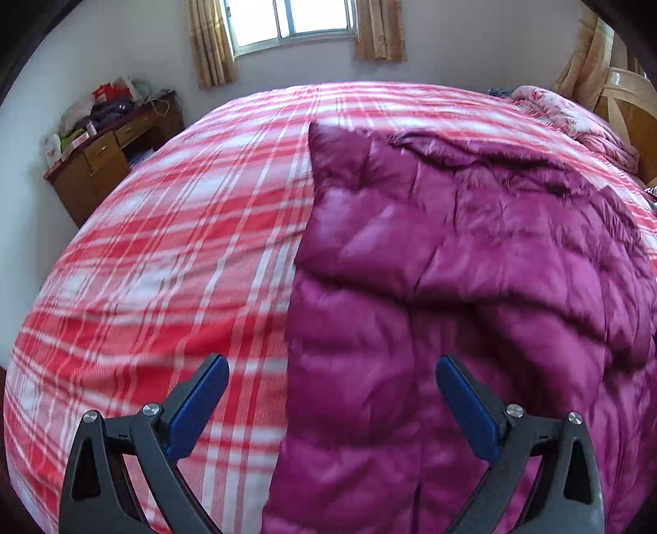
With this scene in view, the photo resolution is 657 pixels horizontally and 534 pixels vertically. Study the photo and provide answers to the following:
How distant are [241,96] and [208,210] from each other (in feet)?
6.571

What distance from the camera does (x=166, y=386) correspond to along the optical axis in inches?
5.12

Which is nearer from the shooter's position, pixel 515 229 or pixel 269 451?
pixel 269 451

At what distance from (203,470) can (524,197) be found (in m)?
0.355

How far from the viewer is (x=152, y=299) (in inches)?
7.10

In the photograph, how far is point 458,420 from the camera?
76mm

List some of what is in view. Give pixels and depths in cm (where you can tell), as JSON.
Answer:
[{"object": "magenta quilted puffer jacket", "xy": [472, 263], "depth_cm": 12.9}, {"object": "wooden dresser", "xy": [102, 164]}, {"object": "window", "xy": [291, 21]}, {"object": "red-and-white plaid bed", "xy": [172, 247], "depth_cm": 22.3}]

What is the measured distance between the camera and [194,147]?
448mm

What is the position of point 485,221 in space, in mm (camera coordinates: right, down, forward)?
(123, -48, 170)

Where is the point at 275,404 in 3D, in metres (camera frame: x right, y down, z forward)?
(-0.030, 0.066, 0.123)

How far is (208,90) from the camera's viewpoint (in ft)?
4.798

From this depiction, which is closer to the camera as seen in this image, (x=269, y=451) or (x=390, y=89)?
(x=269, y=451)

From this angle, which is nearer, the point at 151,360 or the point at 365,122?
the point at 151,360

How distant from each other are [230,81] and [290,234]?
2.113 m

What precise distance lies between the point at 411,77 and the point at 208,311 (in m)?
2.106

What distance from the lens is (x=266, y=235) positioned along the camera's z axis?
216 mm

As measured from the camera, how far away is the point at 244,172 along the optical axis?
0.306 m

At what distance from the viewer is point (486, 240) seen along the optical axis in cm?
15.1
